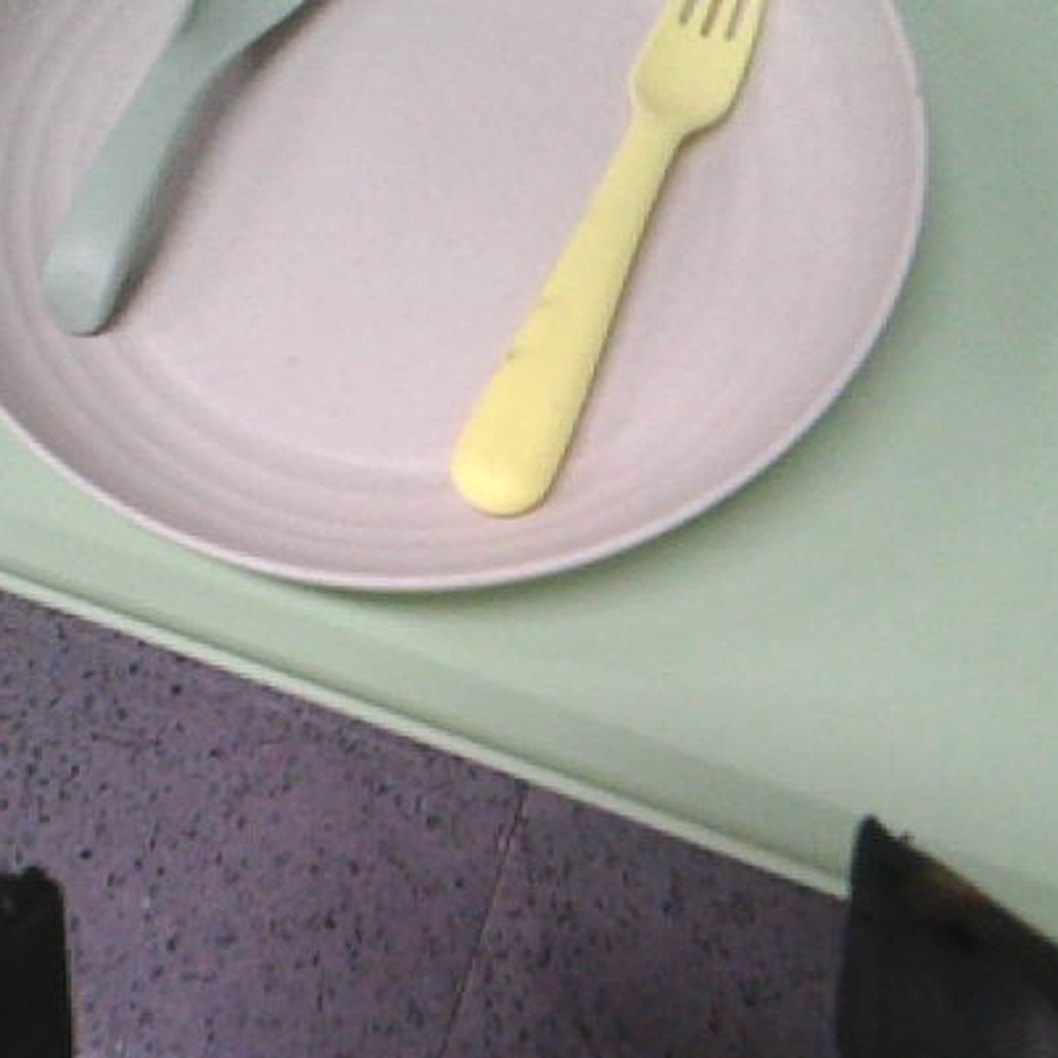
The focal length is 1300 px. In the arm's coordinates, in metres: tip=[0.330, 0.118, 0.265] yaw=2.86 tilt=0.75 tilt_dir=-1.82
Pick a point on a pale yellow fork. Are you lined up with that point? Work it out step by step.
Pale yellow fork: pixel (697, 54)
Spot straight below the gripper: (475, 1053)
Offset right in the image ≈ 0.061 m
Offset up in the image ≈ 0.231 m
Image right, in the arm's axes = (cos(yaw), sin(yaw)) = (cos(2.86), sin(2.86)) = (-0.961, 0.278)
Image up, in the arm's axes = (-sin(yaw), cos(yaw)) = (-0.278, -0.961)
Move = offset right × image right + offset up × image up = 0.061 × (-0.961, 0.278) + 0.231 × (-0.278, -0.961) = (-0.123, -0.205) m
Target = tip + move = (0.330, 0.118) + (-0.123, -0.205) = (0.207, -0.087) m
Length of the move = √((-0.123)² + (-0.205)²) = 0.239 m
Lined up (within 0.02 m)? 0.239 ≥ 0.02, so no
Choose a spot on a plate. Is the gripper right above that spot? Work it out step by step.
Plate: pixel (386, 186)
Spot straight below the gripper: (475, 1053)
Offset right in the image ≈ -0.016 m
Offset up in the image ≈ 0.198 m
Image right, in the arm's axes = (cos(yaw), sin(yaw)) = (cos(2.86), sin(2.86)) = (-0.961, 0.278)
Image up, in the arm's axes = (-sin(yaw), cos(yaw)) = (-0.278, -0.961)
Move = offset right × image right + offset up × image up = -0.016 × (-0.961, 0.278) + 0.198 × (-0.278, -0.961) = (-0.040, -0.195) m
Target = tip + move = (0.330, 0.118) + (-0.040, -0.195) = (0.290, -0.077) m
Length of the move = √((-0.040)² + (-0.195)²) = 0.199 m
Lined up (within 0.02 m)? 0.199 ≥ 0.02, so no
